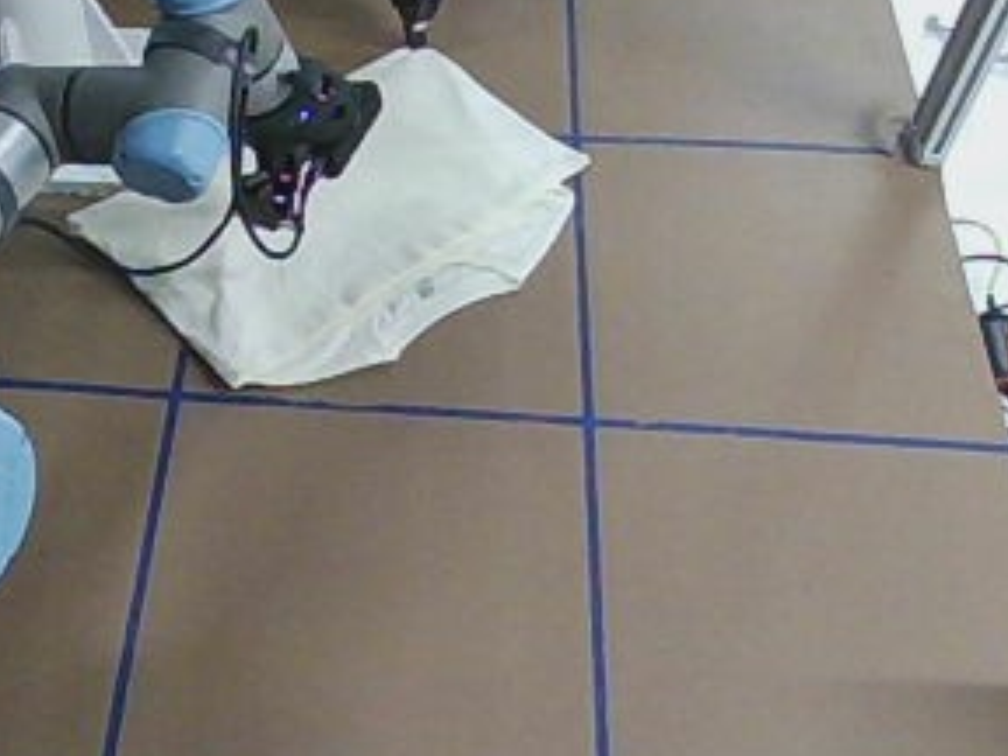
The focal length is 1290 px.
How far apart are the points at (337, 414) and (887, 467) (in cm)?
51.6
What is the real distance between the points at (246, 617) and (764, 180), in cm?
76.6
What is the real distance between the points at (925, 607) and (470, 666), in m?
0.40
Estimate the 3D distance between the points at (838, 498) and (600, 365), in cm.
25.3
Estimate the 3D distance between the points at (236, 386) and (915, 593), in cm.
64.3
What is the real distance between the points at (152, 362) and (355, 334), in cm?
20.2
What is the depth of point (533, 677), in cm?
108.5
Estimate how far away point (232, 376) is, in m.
1.25
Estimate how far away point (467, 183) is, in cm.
140.5
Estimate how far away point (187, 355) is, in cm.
127.7
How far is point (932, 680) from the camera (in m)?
1.08
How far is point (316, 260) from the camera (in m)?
1.34
